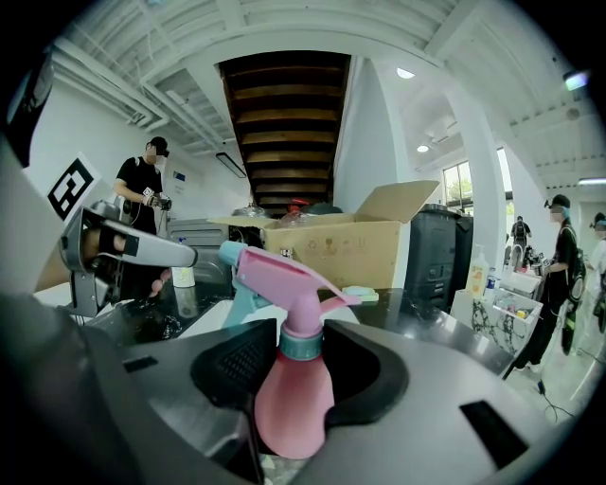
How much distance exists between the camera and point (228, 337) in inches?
2.37

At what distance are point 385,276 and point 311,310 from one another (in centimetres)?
55.0

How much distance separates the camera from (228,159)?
2.172 metres

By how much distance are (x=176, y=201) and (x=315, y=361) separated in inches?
111.30

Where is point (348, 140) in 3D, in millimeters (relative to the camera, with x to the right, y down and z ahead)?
(536, -1256, 1434)

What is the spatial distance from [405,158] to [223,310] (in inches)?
45.27

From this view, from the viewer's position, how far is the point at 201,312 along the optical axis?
335 millimetres

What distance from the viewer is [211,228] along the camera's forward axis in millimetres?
720

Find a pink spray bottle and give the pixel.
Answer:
(289, 379)

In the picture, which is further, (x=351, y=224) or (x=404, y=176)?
(x=404, y=176)

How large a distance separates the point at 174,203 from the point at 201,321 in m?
2.502

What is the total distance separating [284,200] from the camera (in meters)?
2.381

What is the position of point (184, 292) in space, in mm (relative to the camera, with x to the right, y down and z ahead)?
(-447, 172, 429)

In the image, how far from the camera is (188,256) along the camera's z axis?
13.0cm

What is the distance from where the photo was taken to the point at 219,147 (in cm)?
193.6

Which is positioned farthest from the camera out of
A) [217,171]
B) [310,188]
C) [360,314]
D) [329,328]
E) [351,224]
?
[217,171]

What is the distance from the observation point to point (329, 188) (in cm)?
213.2

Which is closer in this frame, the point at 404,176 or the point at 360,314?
the point at 360,314
